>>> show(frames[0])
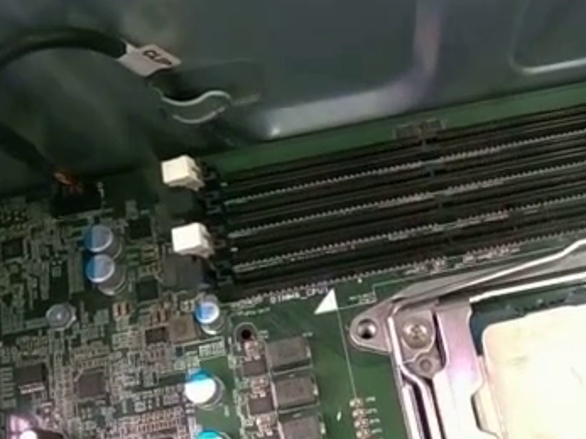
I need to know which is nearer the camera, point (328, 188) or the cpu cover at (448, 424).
Closer: the cpu cover at (448, 424)
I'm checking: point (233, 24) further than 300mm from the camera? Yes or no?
no
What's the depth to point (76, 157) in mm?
Point (76, 157) sits about 198mm away.
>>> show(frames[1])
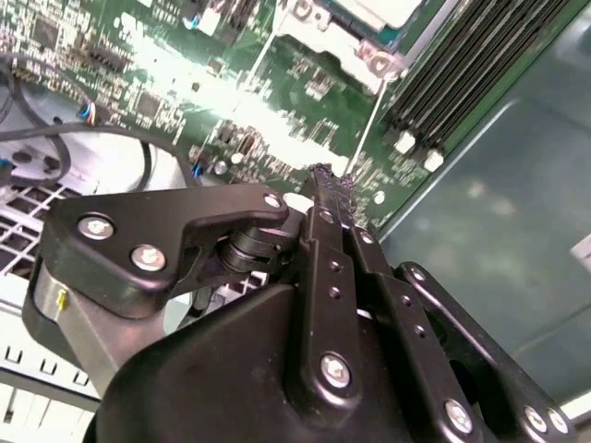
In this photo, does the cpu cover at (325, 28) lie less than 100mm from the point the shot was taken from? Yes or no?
no
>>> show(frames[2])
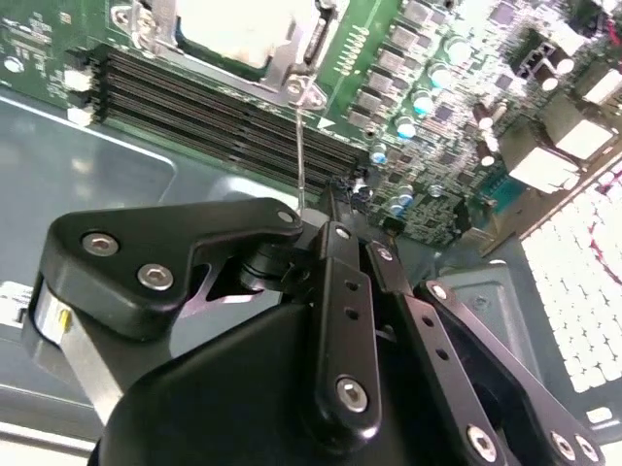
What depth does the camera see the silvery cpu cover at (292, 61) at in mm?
About 171mm.
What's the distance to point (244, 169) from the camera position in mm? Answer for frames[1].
It's roughly 226mm from the lens.
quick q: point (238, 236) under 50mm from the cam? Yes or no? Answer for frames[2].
no
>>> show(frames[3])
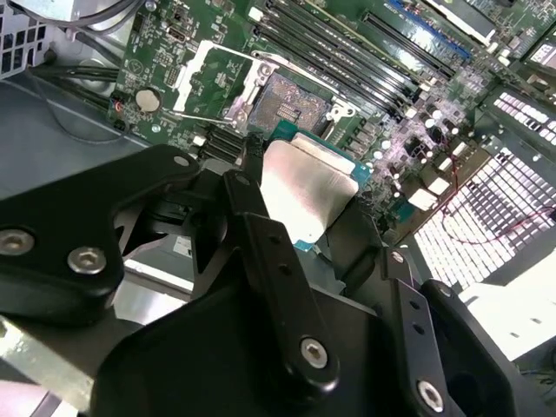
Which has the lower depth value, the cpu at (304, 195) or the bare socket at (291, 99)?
It looks like the cpu is nearer.
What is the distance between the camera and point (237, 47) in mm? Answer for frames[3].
The depth is 278mm.
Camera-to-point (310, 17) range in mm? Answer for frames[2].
Roughly 157mm from the viewpoint.
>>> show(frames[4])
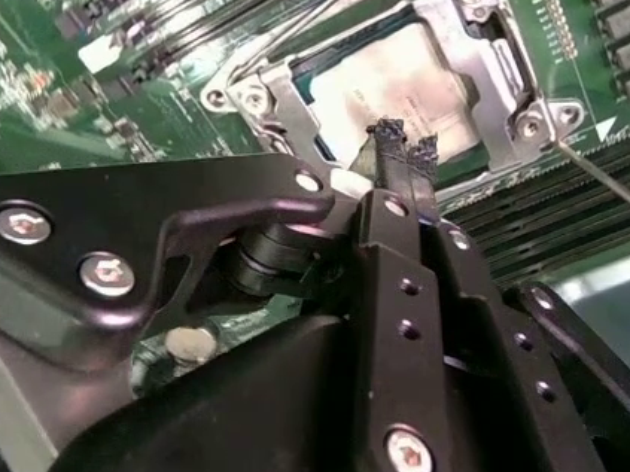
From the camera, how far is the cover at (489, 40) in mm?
Roughly 164mm from the viewpoint.
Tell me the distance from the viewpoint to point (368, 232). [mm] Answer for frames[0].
Looks like 187mm.
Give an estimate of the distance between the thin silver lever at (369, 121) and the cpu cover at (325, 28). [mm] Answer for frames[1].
About 54mm, straight-line.
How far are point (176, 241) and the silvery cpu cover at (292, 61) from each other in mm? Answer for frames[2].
It comes to 120mm.
